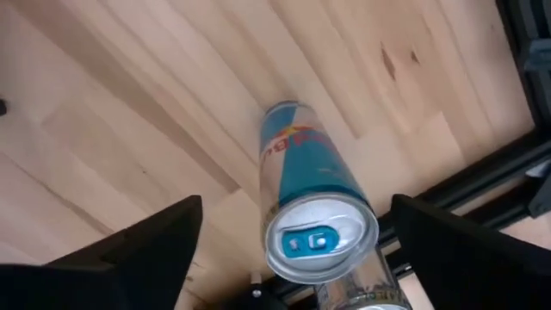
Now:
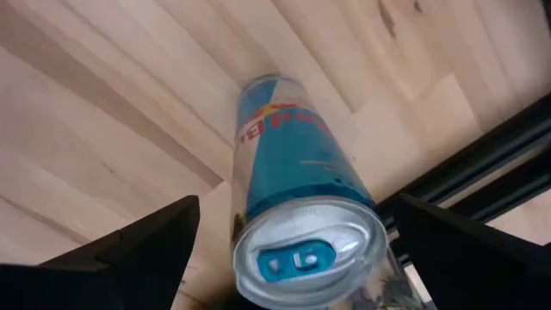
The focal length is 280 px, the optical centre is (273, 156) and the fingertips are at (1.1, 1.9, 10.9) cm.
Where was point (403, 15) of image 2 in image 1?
[402, 62]
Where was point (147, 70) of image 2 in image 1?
[187, 88]
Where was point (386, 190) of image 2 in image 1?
[383, 207]
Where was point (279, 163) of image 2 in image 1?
[302, 170]
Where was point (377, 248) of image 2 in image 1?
[369, 239]
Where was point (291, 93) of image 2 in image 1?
[308, 118]
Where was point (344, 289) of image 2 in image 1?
[342, 270]
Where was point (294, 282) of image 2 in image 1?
[307, 260]
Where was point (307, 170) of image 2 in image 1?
[322, 175]
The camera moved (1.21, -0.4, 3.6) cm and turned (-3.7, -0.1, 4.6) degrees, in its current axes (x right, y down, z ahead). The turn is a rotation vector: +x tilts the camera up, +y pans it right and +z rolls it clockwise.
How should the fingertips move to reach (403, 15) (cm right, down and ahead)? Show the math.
In image 1: (402, 62)
Lens distortion: small, but the shift is too small to rely on once the turn is undone
Depth by eye ≈ 18.1 cm
Right of the camera ≈ 8.5 cm
Down from the camera ≈ -9.3 cm
From the fingertips = (right, down, depth) - fingertips = (8.5, -9.3, 18.1) - (1.1, 1.9, 10.9) = (7.4, -11.2, 7.2) cm
If I closed now, would that point be between the fingertips? no
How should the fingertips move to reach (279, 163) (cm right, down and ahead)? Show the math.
In image 1: (302, 170)
Lens distortion: small
Without the rotation = (302, 170) rotated by (3.7, 0.1, -4.6) degrees = (303, 150)
Shift in x = 303 - 279 = 24 px
Pixels from centre = 303 - 273 = 30 px
Depth = (focal length * move right - pixels from centre * move ahead) / shift = (280 * 1.21 - 30 * 3.6) / 24 = (338.8 - 108) / 24 = 230.8 / 24 = 9.6 cm
Right of the camera = (x - centre x) * depth / focal length = (279 - 273) * 9.6 / 280 = 0.2 cm
Down from the camera = (y - centre y) * depth / focal length = (163 - 156) * 9.6 / 280 = 0.2 cm
From the fingertips = (right, down, depth) - fingertips = (0.2, 0.2, 9.6) - (1.1, 1.9, 10.9) = (-0.9, -1.7, -1.3) cm
If I closed now, would that point be between the fingertips? no
